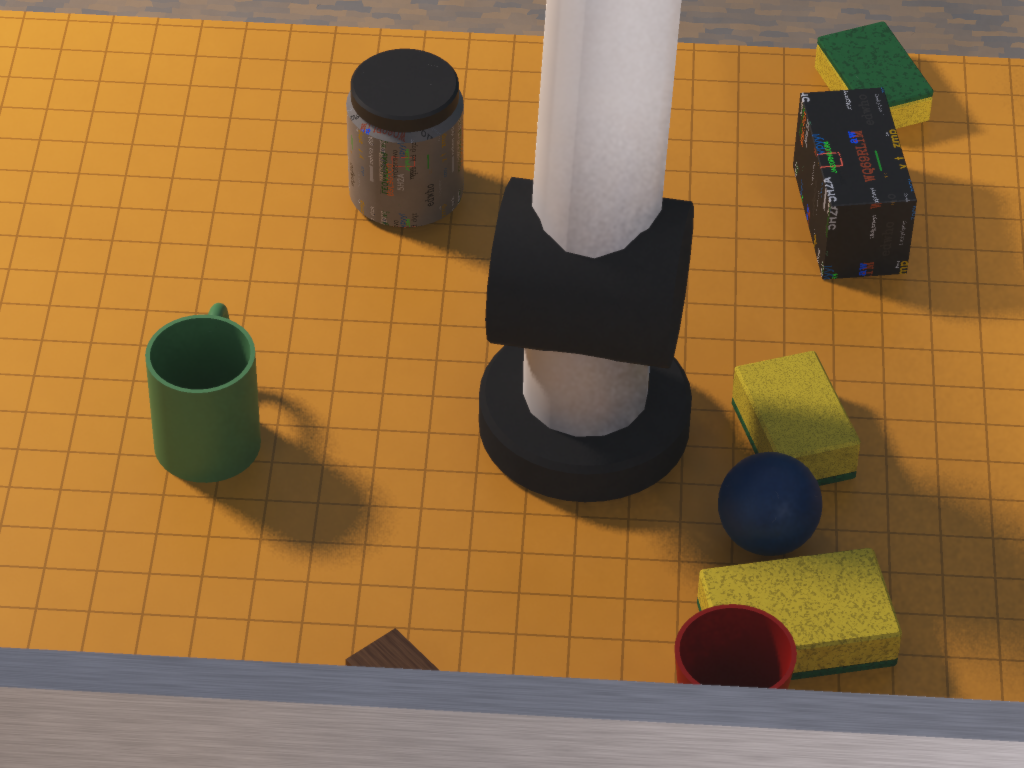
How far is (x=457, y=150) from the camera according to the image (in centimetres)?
226.4

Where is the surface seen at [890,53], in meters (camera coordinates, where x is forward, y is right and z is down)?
(2.386, 0.279, -0.243)

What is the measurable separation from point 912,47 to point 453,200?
1.187m

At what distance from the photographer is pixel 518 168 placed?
233.9 centimetres

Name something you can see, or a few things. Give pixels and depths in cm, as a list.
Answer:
- jar (405, 138): 222.8 cm

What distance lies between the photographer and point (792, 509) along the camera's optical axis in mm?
2041

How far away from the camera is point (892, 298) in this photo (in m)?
2.251

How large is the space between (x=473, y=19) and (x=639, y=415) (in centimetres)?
133.3

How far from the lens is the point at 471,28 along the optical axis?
132.95 inches

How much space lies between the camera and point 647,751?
50.75 inches

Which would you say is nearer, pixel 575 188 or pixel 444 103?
pixel 575 188

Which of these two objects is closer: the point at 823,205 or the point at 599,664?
the point at 599,664

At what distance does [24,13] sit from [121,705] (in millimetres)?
1252

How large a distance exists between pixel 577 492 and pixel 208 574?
24.4cm

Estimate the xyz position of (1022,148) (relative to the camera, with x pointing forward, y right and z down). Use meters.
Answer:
(2.361, 0.372, -0.171)

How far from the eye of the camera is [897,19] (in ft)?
11.143

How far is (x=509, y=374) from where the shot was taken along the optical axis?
2147mm

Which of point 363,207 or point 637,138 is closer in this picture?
point 637,138
